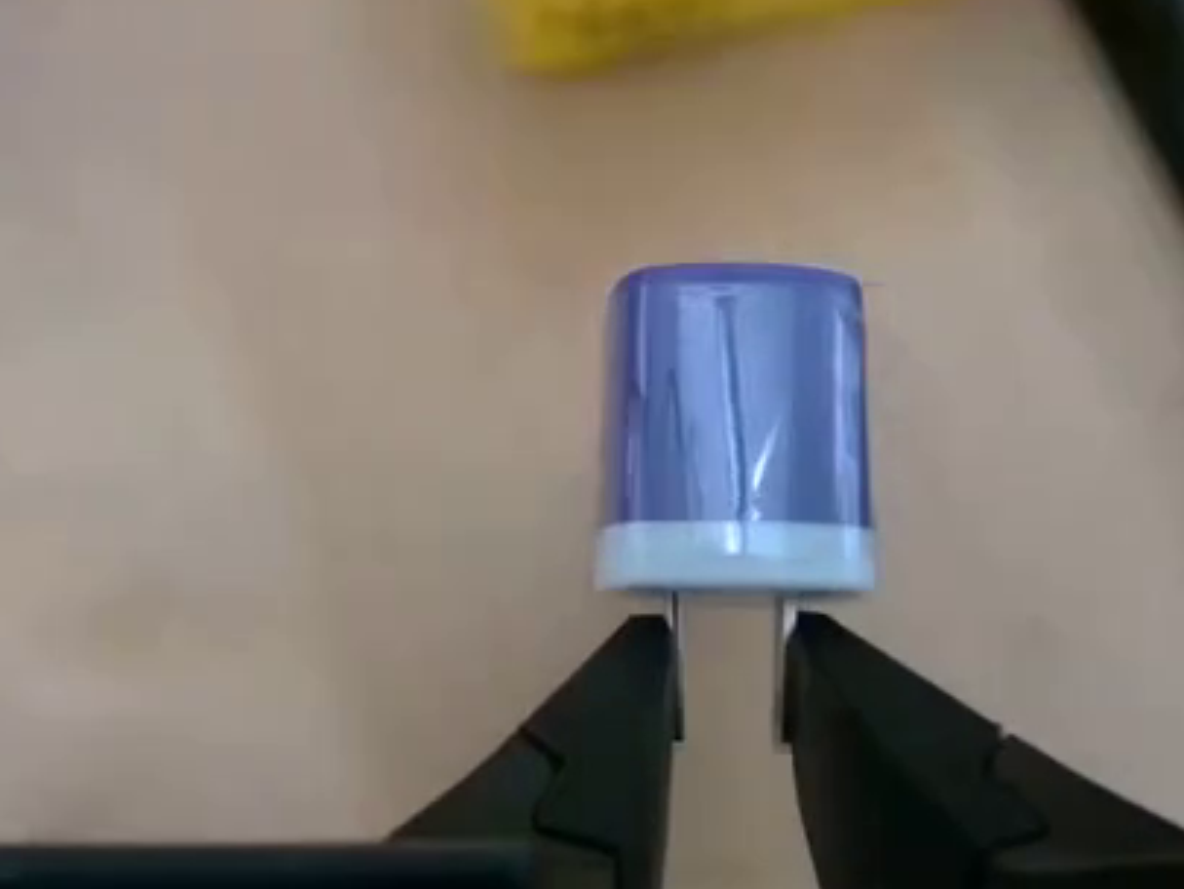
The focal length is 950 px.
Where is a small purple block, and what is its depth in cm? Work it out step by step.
Pixel: (738, 399)
Edges: (735, 264), (735, 592)
Size in pixels = 592 - 264 = 328 px
Actual size ≈ 3.5 cm
Distance from the camera = focal length * actual size / size in pixels = 950 * 3.5 / 328 = 10.1 cm
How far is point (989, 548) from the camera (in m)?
0.15
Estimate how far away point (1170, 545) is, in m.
0.15
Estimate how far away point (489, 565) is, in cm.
14.3
